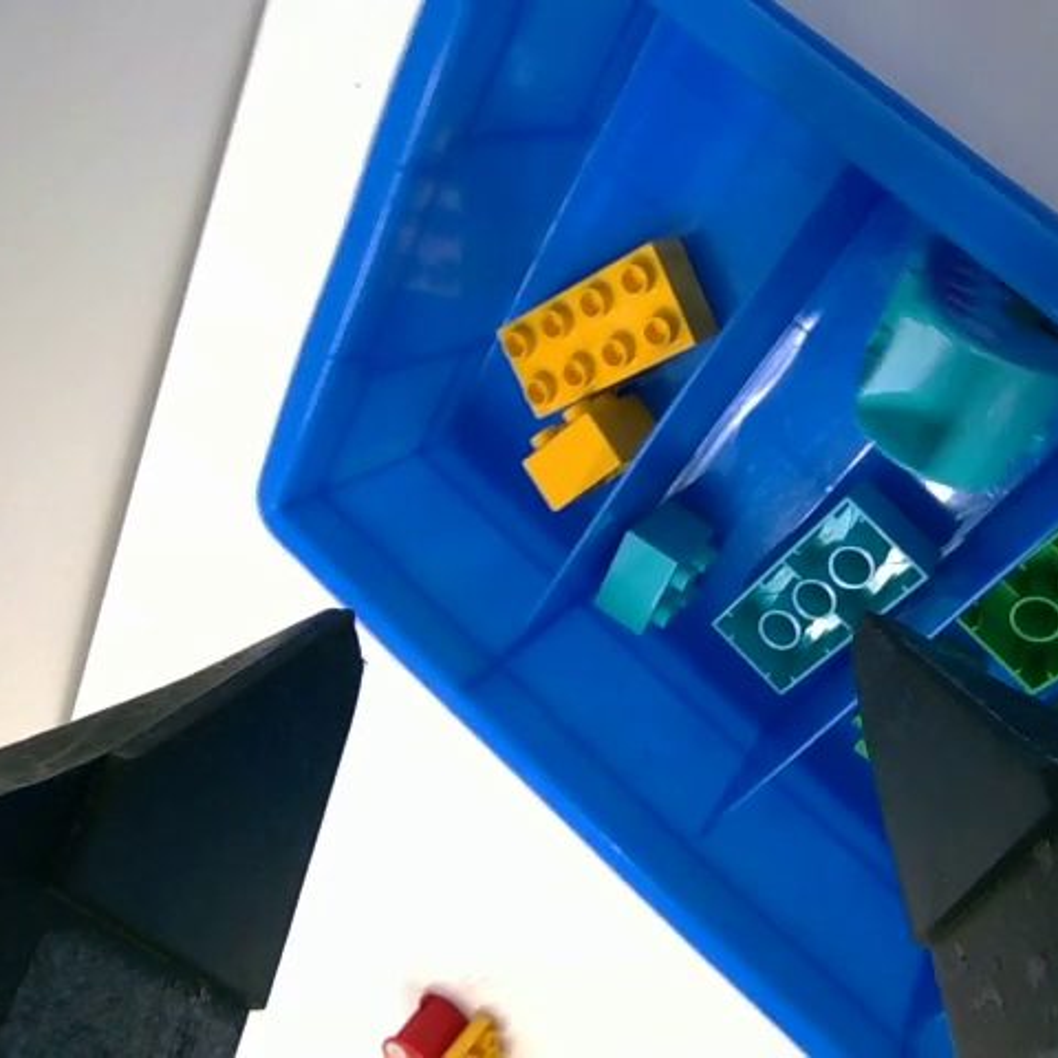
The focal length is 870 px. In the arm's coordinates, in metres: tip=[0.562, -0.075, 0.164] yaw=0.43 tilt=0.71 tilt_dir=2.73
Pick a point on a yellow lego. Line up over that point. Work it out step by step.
Yellow lego: pixel (633, 314)
Spot straight below the gripper: (846, 448)
Gap right in the image ~ -0.059 m
Gap up in the image ~ 0.038 m
Image right, in the arm's axes = (cos(yaw), sin(yaw)) = (cos(0.43), sin(0.43)) = (0.909, 0.417)
Image up, in the arm's axes = (-sin(yaw), cos(yaw)) = (-0.417, 0.909)
Move = gap right * image right + gap up * image up = -0.059 * (0.909, 0.417) + 0.038 * (-0.417, 0.909) = (-0.069, 0.010) m
New position = tip + move = (0.562, -0.075) + (-0.069, 0.010) = (0.493, -0.065) m
Length of the move = sqrt((-0.069)**2 + 0.010**2) = 0.070 m
Lined up already (within 0.02 m)? 0.070 >= 0.02, so no
